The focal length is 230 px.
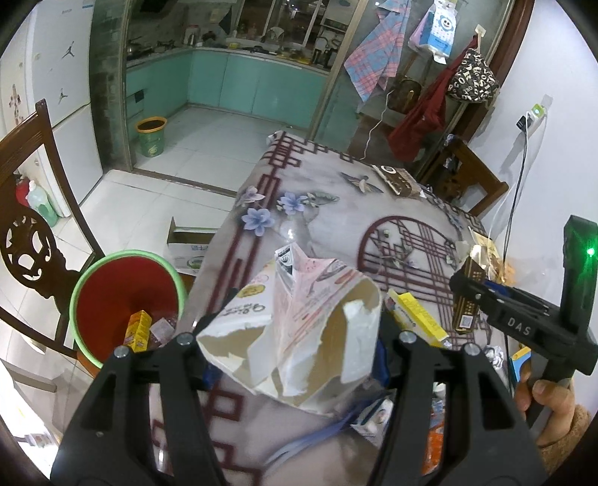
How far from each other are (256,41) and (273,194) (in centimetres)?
275.1

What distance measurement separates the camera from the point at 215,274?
323 mm

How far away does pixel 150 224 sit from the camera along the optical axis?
1.150 metres

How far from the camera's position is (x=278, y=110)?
7.400ft

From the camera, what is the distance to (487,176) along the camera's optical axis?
716mm

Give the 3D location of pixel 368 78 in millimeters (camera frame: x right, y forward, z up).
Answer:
(298, 770, 696)

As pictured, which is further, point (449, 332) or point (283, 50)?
point (283, 50)

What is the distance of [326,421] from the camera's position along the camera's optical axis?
0.233 metres

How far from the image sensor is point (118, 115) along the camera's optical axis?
3.257ft

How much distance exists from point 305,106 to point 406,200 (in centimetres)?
207.5

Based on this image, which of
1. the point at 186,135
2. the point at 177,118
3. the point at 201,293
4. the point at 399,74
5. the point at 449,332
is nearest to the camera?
the point at 201,293

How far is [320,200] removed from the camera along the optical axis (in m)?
0.498

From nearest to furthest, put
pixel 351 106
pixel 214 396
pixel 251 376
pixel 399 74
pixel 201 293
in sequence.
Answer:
pixel 251 376 < pixel 214 396 < pixel 201 293 < pixel 399 74 < pixel 351 106

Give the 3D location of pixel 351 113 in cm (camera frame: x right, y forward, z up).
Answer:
(26.9, 102.8, 65.7)

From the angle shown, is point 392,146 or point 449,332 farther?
point 392,146

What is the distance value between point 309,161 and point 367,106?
0.661 metres

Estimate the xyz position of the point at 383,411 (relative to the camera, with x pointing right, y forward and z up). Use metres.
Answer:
(0.108, 0.223, -0.216)

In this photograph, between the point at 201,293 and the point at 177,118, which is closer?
the point at 201,293

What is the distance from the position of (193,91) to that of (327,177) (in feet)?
8.381

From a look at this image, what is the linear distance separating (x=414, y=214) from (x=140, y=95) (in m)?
2.082

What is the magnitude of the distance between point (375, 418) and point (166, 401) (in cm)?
27.8

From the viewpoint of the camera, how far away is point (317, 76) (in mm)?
1894

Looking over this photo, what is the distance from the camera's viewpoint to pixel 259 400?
0.233m
